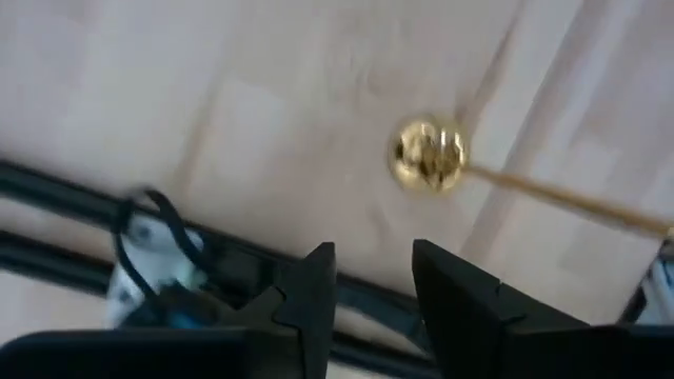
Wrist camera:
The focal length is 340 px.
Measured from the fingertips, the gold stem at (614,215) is 0.320 m away.
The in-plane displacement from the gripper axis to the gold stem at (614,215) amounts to 0.245 m to the right and 0.071 m down.
